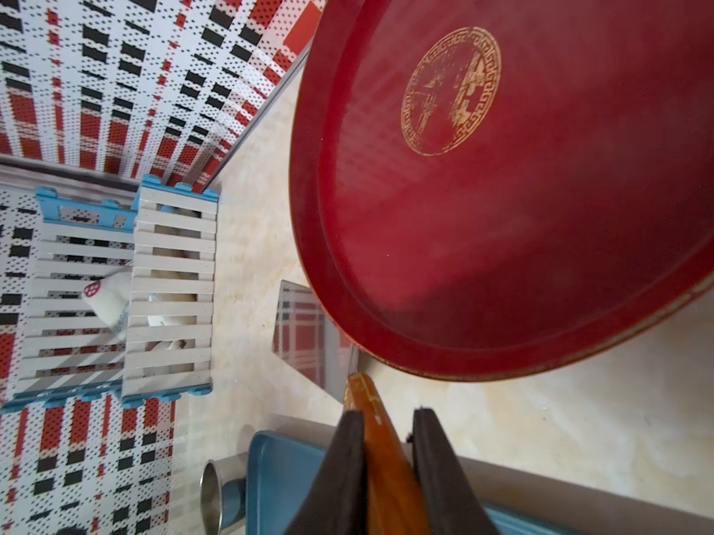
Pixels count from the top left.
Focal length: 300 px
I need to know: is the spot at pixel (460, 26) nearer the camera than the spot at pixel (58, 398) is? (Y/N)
Y
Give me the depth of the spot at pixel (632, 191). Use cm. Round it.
11 cm
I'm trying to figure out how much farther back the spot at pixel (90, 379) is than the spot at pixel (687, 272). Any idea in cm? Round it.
52 cm
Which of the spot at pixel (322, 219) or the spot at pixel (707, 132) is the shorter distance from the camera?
the spot at pixel (707, 132)
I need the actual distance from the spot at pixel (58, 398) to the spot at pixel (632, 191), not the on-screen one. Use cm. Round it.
68 cm
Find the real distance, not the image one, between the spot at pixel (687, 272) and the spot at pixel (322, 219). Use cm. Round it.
23 cm
